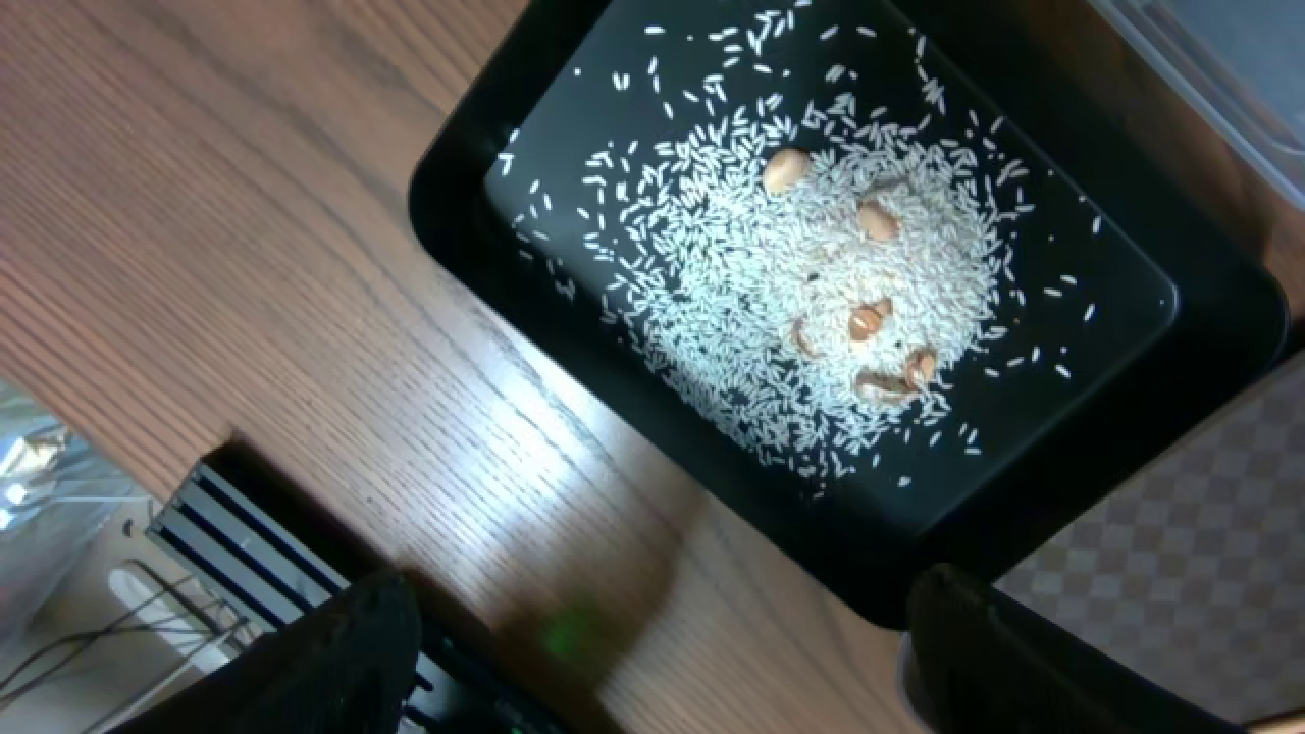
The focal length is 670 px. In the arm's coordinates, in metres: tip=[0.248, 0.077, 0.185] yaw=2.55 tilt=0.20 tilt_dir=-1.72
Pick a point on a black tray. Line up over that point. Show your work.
Black tray: at (1179, 339)
Going straight down, the gripper lands at: (696, 324)
Offset right in the picture ≈ 0.188 m
Offset up in the picture ≈ 0.001 m
Picture right, in the arm's axes = (cos(yaw), sin(yaw)) = (cos(2.55), sin(2.55)) = (-0.830, 0.558)
Picture up, in the arm's axes = (-sin(yaw), cos(yaw)) = (-0.558, -0.830)
Move = offset right × picture right + offset up × picture up = 0.188 × (-0.830, 0.558) + 0.001 × (-0.558, -0.830) = (-0.157, 0.104) m
Target = tip + move = (0.248, 0.077) + (-0.157, 0.104) = (0.091, 0.181) m
Length of the move = √((-0.157)² + 0.104²) = 0.188 m
Lined up before the move (within 0.02 m)? 0.188 ≥ 0.02, so no
